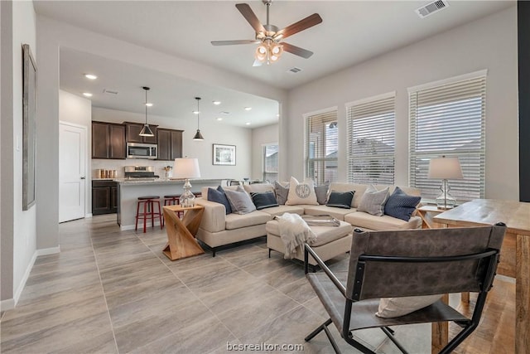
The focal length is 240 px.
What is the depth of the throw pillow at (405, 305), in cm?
110.9
